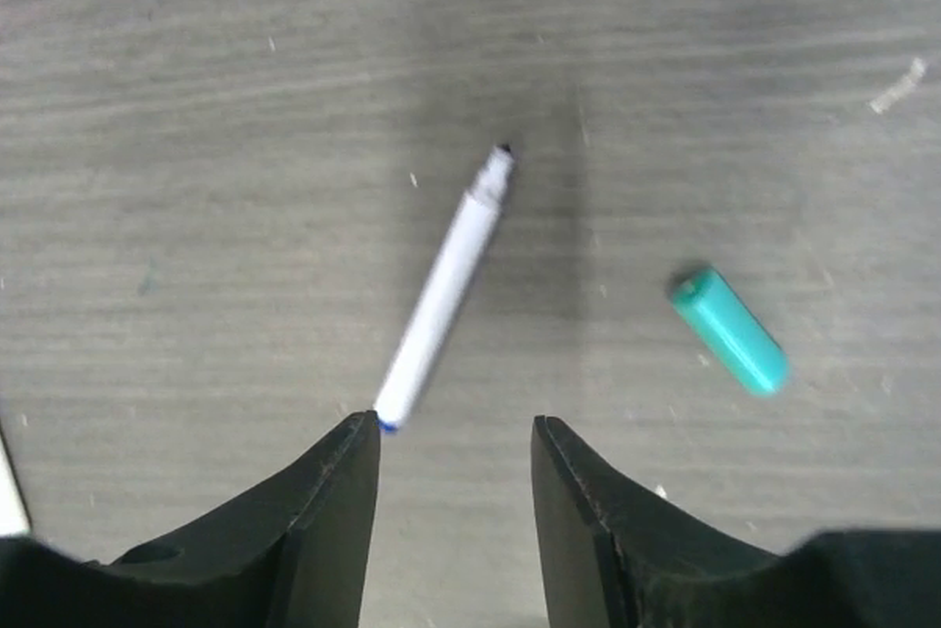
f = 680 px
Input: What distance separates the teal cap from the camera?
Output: 15.4 centimeters
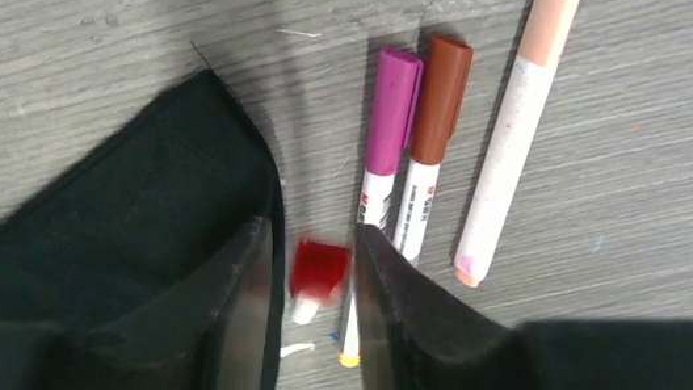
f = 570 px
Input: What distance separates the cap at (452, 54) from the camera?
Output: 16.1 centimeters
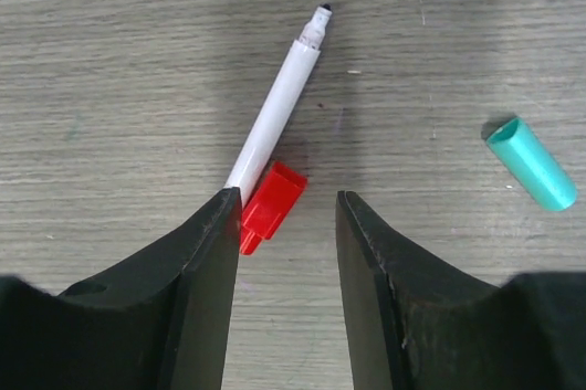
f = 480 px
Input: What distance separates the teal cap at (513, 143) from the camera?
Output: 14.3 centimeters
